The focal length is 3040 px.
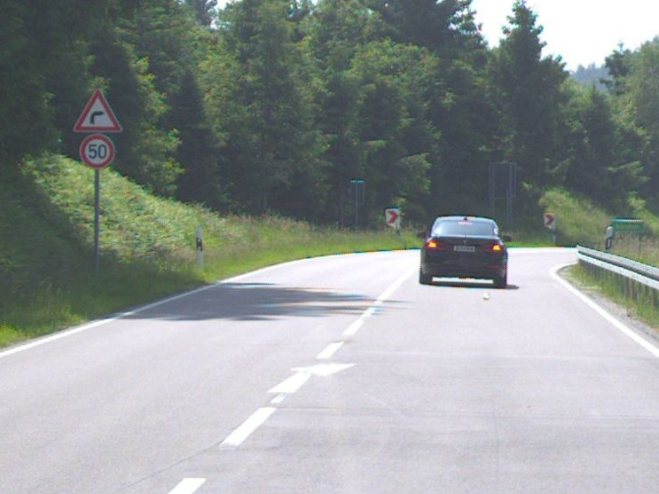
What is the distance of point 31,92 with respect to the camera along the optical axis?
210ft

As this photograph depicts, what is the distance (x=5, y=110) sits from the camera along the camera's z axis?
63.4 metres

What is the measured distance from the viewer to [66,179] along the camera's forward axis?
65654mm

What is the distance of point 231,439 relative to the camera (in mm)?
19701

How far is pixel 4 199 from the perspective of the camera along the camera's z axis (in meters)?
56.5

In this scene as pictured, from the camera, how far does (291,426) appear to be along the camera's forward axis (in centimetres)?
2076
